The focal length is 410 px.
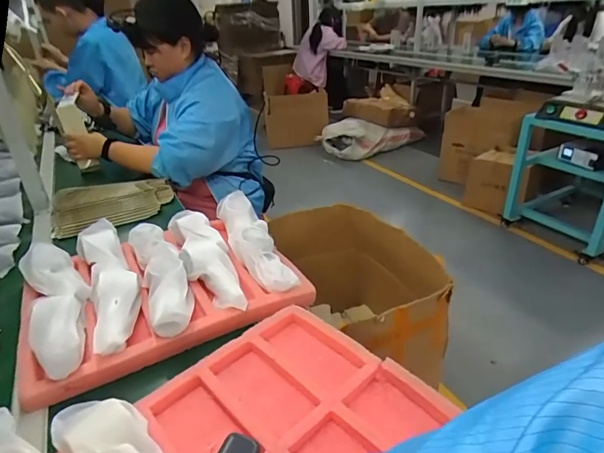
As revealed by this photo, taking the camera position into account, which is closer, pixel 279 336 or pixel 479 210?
pixel 279 336

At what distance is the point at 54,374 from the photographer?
0.494 meters

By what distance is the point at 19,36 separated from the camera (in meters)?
1.442

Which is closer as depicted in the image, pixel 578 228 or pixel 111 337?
pixel 111 337

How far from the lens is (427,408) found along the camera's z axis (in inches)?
18.45

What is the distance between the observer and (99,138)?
1123mm

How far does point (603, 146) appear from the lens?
1636 mm

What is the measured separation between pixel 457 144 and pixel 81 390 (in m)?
2.451

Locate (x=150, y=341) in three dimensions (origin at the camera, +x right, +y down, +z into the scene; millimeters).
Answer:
(-209, 159, 560)

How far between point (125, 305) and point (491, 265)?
178.3cm

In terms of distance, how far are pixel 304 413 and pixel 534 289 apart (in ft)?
5.547

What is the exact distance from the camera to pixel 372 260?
4.644 feet

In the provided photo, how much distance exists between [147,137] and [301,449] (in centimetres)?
124.4

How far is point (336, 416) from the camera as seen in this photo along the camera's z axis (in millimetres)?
461

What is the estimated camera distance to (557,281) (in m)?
1.800

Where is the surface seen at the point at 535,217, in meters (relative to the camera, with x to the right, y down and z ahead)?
(1.211, -0.046, 2.093)

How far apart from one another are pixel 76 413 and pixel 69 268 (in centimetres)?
30.9

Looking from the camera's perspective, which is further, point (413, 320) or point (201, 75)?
point (201, 75)

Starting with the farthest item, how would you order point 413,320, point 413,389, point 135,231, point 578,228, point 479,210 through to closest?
1. point 479,210
2. point 578,228
3. point 413,320
4. point 135,231
5. point 413,389

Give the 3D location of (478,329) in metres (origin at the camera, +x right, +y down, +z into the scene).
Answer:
(0.773, 0.453, 1.762)

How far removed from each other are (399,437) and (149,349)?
345 mm

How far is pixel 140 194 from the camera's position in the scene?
3.139 feet

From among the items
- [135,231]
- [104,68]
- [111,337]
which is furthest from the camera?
[104,68]
